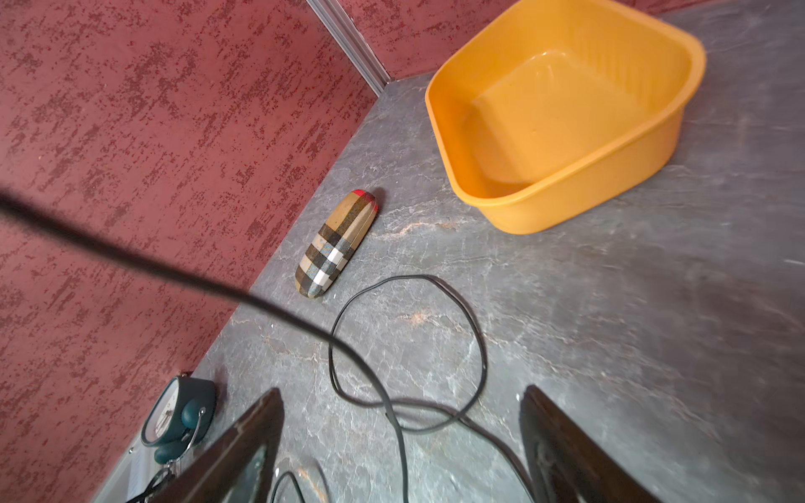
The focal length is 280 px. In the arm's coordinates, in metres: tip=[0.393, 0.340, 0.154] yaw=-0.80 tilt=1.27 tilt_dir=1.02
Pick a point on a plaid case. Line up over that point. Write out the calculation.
Plaid case: at (333, 245)
Where the gripper would land: (529, 452)
Error right in the picture ~ -0.174 m
Error up in the picture ~ 0.222 m
Picture right, in the arm's axes = (cos(yaw), sin(yaw)) = (cos(-0.80), sin(-0.80)) = (0.697, -0.717)
Picture up, in the arm's axes = (-sin(yaw), cos(yaw)) = (0.717, 0.697)
Move = error right * picture right + error up * picture up = -0.174 * (0.697, -0.717) + 0.222 * (0.717, 0.697) = (0.038, 0.279) m
New position = tip + move = (0.393, 0.340) + (0.038, 0.279) = (0.431, 0.619) m
Length of the move = sqrt(0.038**2 + 0.279**2) = 0.282 m
Lined up before the move (within 0.02 m)? 0.282 >= 0.02, so no
